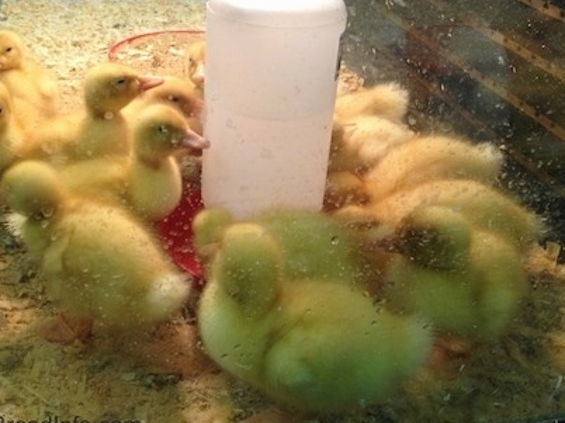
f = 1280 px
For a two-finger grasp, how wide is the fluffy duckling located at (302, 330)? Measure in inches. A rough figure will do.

about 3 in

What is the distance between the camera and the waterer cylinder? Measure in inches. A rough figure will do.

about 36 in

